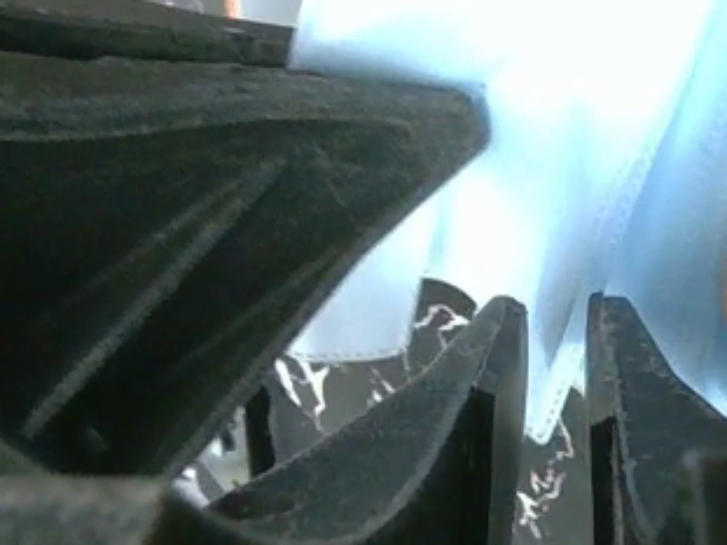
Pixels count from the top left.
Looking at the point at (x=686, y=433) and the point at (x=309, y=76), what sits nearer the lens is the point at (x=686, y=433).
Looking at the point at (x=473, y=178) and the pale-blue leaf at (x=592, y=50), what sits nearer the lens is the pale-blue leaf at (x=592, y=50).
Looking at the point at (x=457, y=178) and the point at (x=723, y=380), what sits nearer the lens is the point at (x=723, y=380).
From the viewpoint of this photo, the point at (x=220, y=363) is 6.1 inches away.
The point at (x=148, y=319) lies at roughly 5.8 inches from the camera.
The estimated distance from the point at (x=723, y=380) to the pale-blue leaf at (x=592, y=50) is 2.0 inches.
